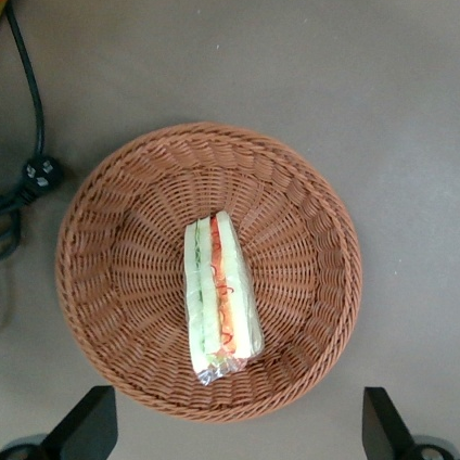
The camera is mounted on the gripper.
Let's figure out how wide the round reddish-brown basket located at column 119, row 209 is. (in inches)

11.4 in

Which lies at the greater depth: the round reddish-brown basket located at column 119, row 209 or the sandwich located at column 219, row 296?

The round reddish-brown basket

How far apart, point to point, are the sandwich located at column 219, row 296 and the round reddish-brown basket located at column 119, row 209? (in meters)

0.150 m

